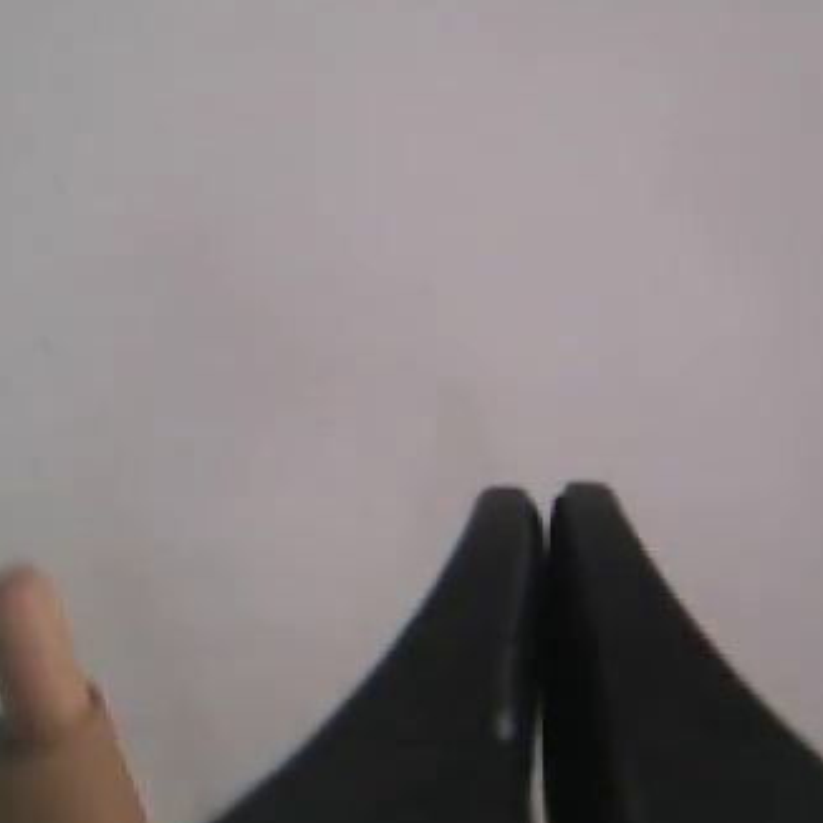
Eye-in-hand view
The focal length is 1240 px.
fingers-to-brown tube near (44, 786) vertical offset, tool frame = Down 0.23 m.
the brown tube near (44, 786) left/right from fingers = Left 0.16 m.
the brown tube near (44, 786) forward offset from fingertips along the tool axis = 0.21 m.
